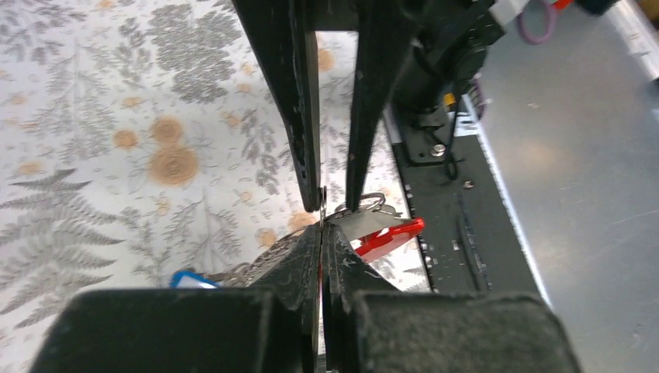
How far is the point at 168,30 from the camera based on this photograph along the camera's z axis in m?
0.394

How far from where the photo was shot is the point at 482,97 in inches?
17.96

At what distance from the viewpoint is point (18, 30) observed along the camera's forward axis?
0.353 m

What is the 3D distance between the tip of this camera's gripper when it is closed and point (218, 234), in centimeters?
19.3

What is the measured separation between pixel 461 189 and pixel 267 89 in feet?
0.830

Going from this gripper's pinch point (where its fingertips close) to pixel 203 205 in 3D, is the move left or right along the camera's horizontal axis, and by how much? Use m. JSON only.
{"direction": "left", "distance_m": 0.120}

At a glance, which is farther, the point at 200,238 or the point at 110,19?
the point at 110,19

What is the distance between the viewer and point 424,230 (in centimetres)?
35.8

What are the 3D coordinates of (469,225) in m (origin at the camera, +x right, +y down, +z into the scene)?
(0.154, 0.039, 0.369)

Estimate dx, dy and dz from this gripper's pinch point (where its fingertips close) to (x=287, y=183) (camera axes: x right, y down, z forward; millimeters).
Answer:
(-43, -26, 198)

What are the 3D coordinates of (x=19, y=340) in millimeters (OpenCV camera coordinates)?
(-234, 113, 249)

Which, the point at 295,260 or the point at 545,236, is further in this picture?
the point at 545,236

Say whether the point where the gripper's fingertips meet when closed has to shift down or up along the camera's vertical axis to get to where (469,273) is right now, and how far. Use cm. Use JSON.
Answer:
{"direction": "down", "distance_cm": 6.9}

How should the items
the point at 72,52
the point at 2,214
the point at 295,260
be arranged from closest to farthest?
the point at 295,260 < the point at 2,214 < the point at 72,52

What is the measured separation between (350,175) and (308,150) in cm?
1.8

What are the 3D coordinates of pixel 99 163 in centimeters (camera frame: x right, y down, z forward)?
(-22.0, -2.5, 31.5)

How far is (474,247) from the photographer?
36.0cm

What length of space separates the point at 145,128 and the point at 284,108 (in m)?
0.293

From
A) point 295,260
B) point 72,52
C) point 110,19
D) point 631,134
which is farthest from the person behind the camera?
point 631,134

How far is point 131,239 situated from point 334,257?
0.867 feet

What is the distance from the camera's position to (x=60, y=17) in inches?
14.58

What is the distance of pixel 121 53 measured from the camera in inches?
14.49

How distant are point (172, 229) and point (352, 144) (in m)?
0.249

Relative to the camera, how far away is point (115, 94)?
34.6cm

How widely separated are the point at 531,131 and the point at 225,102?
0.397 m

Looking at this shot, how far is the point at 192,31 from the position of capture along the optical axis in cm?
40.1

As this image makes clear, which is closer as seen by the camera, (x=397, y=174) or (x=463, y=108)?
(x=397, y=174)
